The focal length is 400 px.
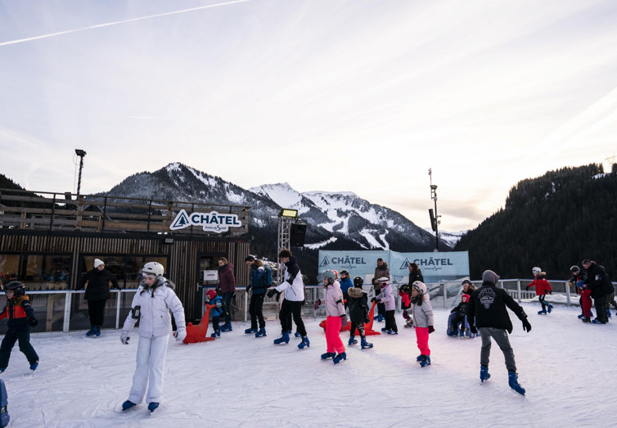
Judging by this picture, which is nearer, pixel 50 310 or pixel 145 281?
pixel 145 281

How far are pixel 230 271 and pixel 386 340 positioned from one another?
13.6 ft

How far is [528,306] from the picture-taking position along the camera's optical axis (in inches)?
622

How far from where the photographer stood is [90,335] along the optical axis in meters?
9.80

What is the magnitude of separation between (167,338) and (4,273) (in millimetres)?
11667

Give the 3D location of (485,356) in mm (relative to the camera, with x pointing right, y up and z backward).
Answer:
(2484, -1997, -5485)

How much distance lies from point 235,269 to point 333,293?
8.39 meters

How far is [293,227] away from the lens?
18651 mm

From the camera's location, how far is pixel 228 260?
48.5 ft

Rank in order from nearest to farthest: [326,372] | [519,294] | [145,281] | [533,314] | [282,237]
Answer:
1. [145,281]
2. [326,372]
3. [533,314]
4. [519,294]
5. [282,237]

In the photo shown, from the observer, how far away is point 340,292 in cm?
709

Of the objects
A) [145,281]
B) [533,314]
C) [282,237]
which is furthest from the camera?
[282,237]

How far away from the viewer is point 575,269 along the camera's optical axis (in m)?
11.7

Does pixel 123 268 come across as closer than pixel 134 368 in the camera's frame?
No

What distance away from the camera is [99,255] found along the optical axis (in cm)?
1392

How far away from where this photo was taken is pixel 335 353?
23.0 feet

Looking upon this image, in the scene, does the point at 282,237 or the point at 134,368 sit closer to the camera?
the point at 134,368

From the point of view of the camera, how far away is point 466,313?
8.43 m

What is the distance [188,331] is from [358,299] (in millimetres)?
3847

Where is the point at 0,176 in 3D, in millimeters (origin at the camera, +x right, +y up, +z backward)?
(-56077, 6824, -76785)

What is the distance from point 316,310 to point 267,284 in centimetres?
468

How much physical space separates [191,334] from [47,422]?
4.45 metres

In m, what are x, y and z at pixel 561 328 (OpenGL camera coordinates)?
(6.58, -2.98, -10.05)
